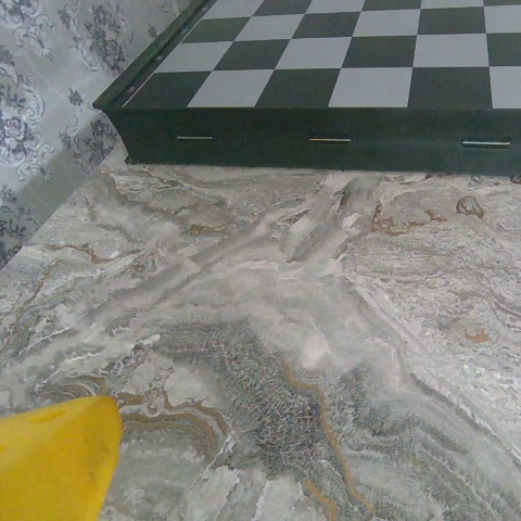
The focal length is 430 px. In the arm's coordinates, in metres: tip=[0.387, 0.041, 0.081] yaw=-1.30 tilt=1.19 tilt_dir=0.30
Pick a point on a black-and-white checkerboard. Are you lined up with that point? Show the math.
Black-and-white checkerboard: at (473, 54)
Going straight down, the gripper lands at: (348, 495)
Gap right in the picture ≈ 0.080 m
Gap up in the picture ≈ 0.205 m
Picture right, in the arm's axes = (cos(yaw), sin(yaw)) = (cos(-1.30), sin(-1.30)) = (0.267, -0.964)
Picture up, in the arm's axes = (-sin(yaw), cos(yaw)) = (0.964, 0.267)
Move = gap right * picture right + gap up * picture up = 0.080 * (0.267, -0.964) + 0.205 * (0.964, 0.267) = (0.219, -0.022) m
Target = tip + move = (0.387, 0.041) + (0.219, -0.022) = (0.606, 0.019) m
Distance to move = sqrt(0.219^2 + (-0.022)^2) = 0.220 m
Lined up (within 0.02 m)? 0.220 >= 0.02, so no
